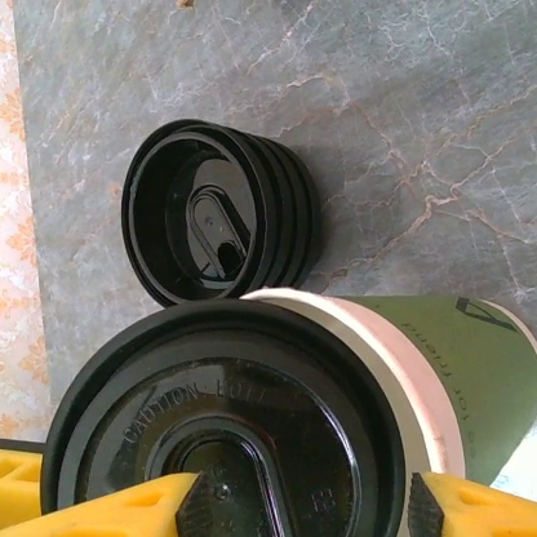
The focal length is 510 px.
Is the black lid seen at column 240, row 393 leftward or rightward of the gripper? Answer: left
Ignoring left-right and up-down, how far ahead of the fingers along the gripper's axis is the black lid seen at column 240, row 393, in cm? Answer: 2.1
